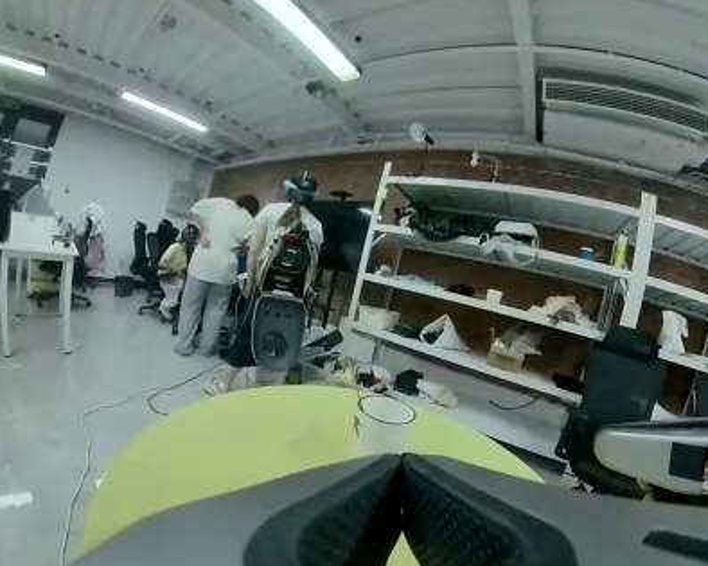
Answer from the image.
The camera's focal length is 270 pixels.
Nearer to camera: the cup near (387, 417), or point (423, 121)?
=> The cup near (387, 417).
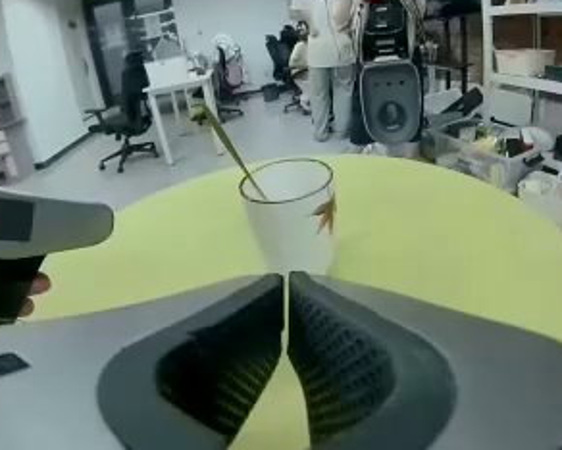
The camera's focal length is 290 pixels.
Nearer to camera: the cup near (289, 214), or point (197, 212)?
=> The cup near (289, 214).
